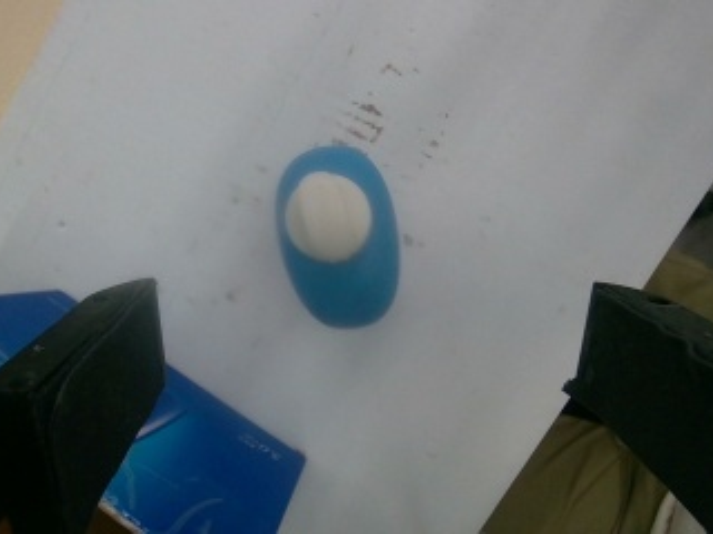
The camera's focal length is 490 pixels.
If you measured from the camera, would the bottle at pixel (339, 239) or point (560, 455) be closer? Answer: The bottle at pixel (339, 239)
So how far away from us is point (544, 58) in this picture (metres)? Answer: 0.365 m
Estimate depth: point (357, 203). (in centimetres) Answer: 18.1 cm
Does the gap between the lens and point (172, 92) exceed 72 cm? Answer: No
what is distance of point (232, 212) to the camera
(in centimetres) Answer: 37.6 cm
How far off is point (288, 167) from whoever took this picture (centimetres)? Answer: 37.4 cm
